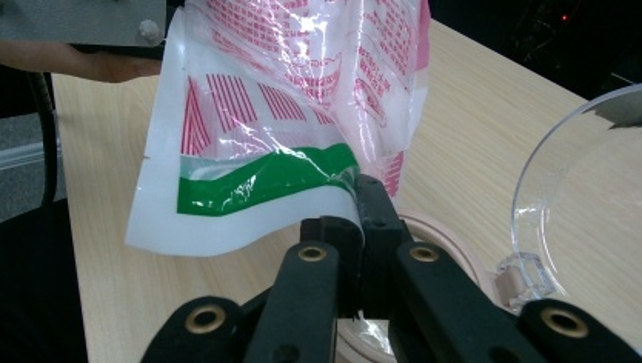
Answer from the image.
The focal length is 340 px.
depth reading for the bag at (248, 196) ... 10.4 cm.
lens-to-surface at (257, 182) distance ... 10.5 cm.
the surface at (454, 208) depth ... 29.5 cm.
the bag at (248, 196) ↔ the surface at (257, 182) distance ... 0.5 cm.
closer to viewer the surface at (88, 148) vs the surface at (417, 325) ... The surface at (417, 325).
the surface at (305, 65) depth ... 12.7 cm.
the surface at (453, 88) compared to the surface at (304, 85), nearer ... The surface at (304, 85).
